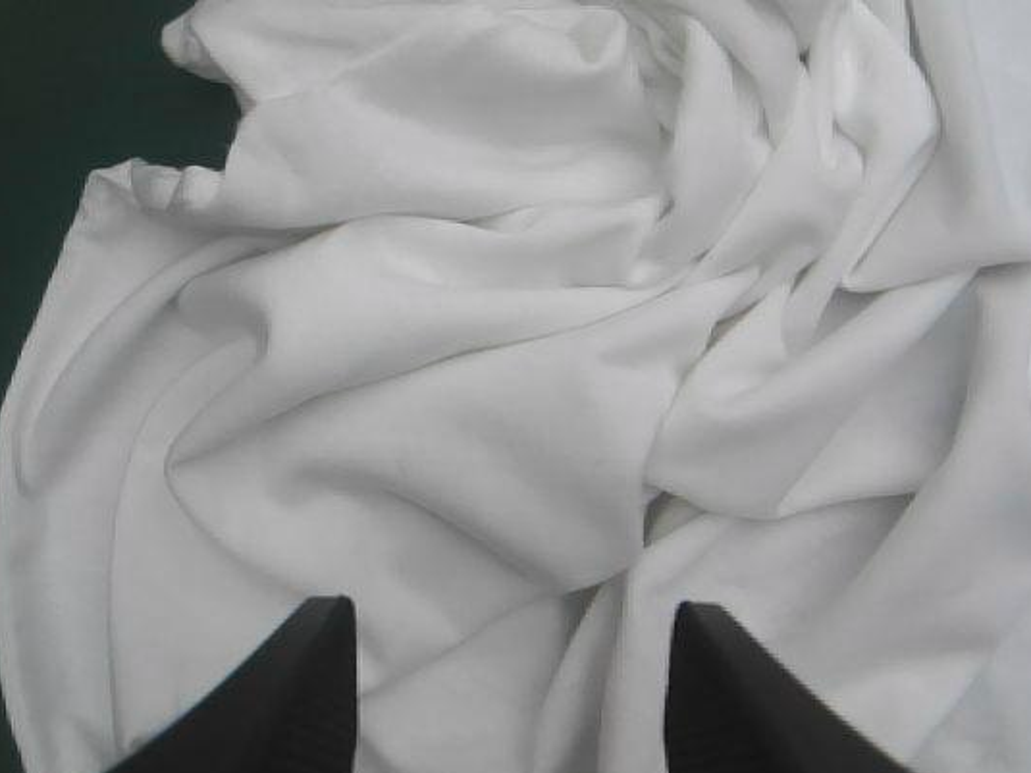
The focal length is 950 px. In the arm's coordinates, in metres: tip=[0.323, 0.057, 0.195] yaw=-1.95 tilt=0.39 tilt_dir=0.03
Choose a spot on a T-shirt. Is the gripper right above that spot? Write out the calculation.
T-shirt: at (523, 369)
Going straight down, the gripper lands at: (578, 546)
Gap right in the image ≈ -0.013 m
Gap up in the image ≈ 0.044 m
Image right, in the arm's axes = (cos(yaw), sin(yaw)) = (cos(-1.95), sin(-1.95)) = (-0.370, -0.929)
Image up, in the arm's axes = (-sin(yaw), cos(yaw)) = (0.929, -0.370)
Move = gap right × image right + gap up × image up = -0.013 × (-0.370, -0.929) + 0.044 × (0.929, -0.370) = (0.046, -0.004) m
Target = tip + move = (0.323, 0.057) + (0.046, -0.004) = (0.369, 0.053) m
Distance to move = √(0.046² + (-0.004)²) = 0.046 m
Lined up (within 0.02 m)? 0.046 ≥ 0.02, so no
